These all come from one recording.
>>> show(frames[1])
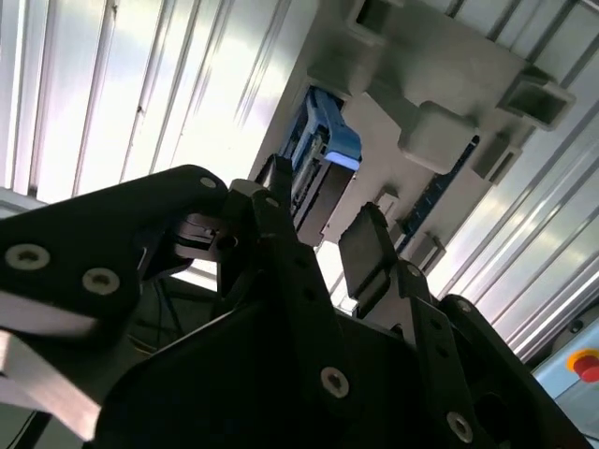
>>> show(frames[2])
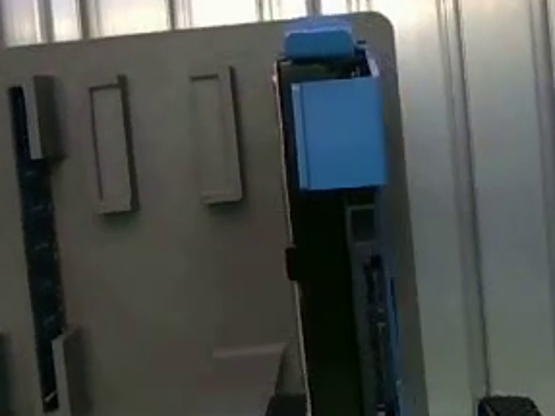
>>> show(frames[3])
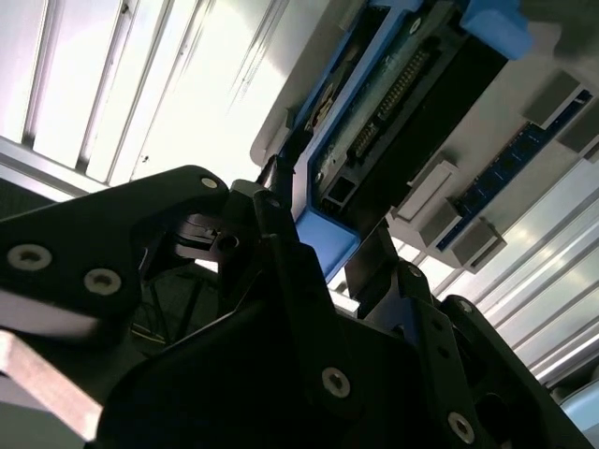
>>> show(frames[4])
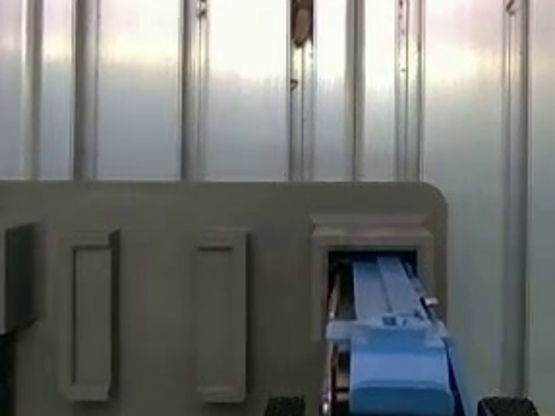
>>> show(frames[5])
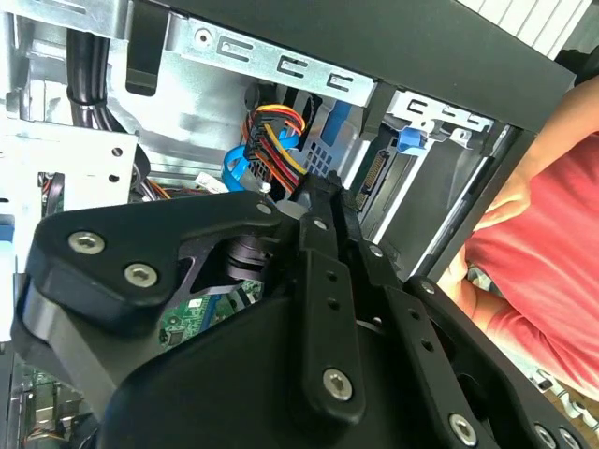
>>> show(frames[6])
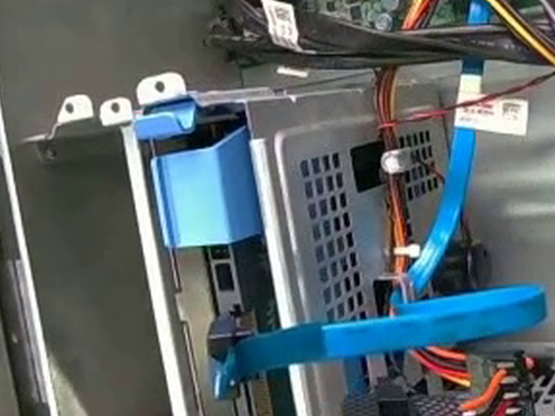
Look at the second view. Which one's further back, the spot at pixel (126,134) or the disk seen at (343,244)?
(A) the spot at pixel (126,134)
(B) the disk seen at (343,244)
A
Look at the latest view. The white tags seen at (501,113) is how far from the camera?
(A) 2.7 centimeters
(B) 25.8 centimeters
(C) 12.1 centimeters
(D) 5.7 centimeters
B
